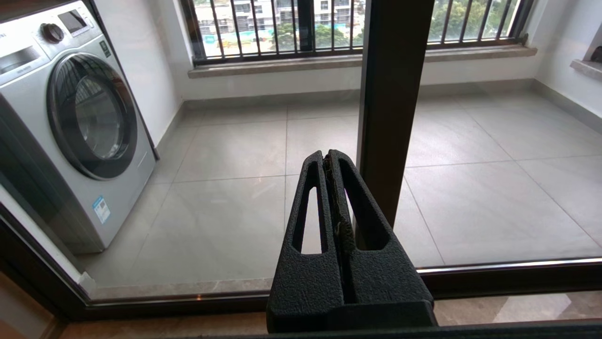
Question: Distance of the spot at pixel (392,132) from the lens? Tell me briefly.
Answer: Around 48.8 cm.

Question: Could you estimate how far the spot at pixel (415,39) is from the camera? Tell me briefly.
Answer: The depth is 39.8 cm.

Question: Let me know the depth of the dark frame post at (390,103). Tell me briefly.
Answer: About 45.5 cm.

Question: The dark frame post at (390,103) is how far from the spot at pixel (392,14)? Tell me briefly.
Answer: I'd say 12.4 cm.

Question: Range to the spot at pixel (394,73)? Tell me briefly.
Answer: 42.6 cm from the camera.

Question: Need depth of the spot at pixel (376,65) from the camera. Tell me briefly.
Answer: Its depth is about 42.6 cm.

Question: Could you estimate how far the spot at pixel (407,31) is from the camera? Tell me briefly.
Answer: Around 39.2 cm.

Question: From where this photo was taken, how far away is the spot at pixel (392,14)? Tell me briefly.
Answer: Its depth is about 38.0 cm.

